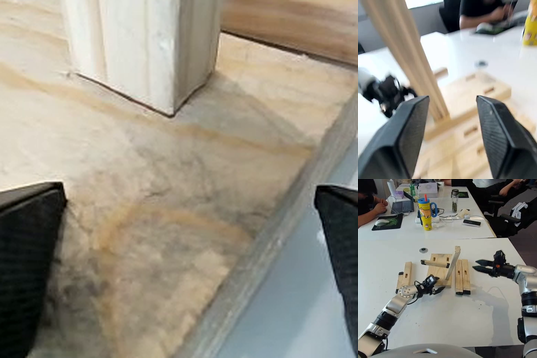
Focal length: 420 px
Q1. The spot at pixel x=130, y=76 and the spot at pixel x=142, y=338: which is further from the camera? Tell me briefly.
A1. The spot at pixel x=130, y=76 is further away.

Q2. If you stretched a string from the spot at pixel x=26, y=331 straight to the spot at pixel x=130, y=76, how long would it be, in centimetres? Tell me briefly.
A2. Somewhere around 6.7cm.

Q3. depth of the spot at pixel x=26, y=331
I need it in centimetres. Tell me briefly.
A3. About 8.1cm from the camera.

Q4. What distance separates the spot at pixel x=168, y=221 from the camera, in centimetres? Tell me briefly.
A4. 9.4cm from the camera.

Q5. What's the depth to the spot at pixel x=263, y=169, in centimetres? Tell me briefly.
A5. Somewhere near 9.8cm.

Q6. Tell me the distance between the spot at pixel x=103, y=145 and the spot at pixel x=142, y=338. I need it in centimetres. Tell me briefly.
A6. About 5.0cm.

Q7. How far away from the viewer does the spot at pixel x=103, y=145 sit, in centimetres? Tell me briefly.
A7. I'd say 10.9cm.

